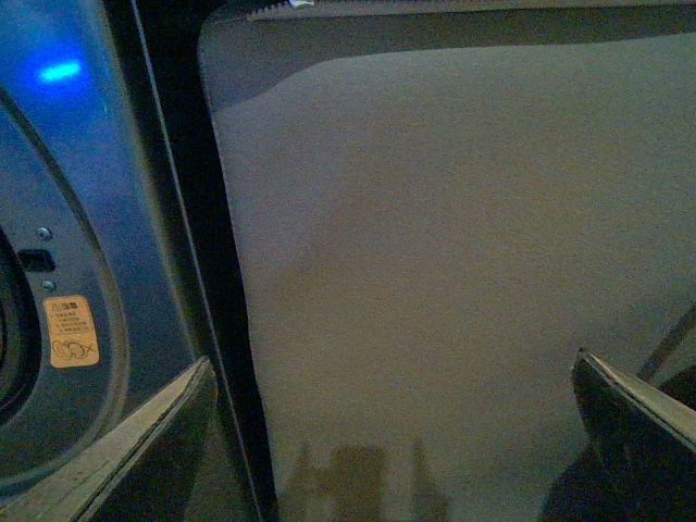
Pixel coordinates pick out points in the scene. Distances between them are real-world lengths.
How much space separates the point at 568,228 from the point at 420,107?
0.403 feet

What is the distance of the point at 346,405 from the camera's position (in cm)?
35.7

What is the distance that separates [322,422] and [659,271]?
27.7cm

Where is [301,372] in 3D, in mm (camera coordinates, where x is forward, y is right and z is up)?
(339, -37, -83)

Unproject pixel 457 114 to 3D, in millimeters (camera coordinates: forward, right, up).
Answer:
(234, 59, 82)

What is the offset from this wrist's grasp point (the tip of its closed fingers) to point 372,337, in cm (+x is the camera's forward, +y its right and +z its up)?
(21.7, 1.0, -3.0)

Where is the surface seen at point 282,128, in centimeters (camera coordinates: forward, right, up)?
(24.1, -3.7, 7.7)

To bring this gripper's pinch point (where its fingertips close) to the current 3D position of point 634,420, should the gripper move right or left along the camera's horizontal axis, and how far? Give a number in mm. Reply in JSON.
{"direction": "right", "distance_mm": 46}

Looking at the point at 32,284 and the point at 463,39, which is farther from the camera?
the point at 32,284

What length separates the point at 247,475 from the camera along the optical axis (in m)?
0.40

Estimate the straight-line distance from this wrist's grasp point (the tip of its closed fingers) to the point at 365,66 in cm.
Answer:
17.6

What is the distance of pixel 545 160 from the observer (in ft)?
0.81

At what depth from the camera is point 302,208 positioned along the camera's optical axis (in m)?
0.27

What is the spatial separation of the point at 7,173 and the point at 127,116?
0.08 meters

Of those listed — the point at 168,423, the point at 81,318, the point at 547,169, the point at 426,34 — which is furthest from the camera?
the point at 81,318

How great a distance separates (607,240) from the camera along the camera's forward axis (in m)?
0.27

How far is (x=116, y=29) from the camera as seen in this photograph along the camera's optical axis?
0.672 ft

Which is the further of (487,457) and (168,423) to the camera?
(487,457)

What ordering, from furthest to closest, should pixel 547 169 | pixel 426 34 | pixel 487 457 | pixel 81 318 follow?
pixel 487 457, pixel 81 318, pixel 547 169, pixel 426 34

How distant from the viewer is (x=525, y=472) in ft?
1.30

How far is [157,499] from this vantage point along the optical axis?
0.08 meters

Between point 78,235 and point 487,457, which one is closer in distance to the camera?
point 78,235

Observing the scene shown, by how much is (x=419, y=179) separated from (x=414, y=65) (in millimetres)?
62

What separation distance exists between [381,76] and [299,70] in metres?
0.04

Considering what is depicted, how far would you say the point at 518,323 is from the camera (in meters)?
0.31

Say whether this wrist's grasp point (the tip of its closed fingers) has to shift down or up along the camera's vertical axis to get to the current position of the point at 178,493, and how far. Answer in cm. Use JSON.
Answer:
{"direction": "down", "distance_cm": 2.3}

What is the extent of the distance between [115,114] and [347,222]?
13.8 centimetres
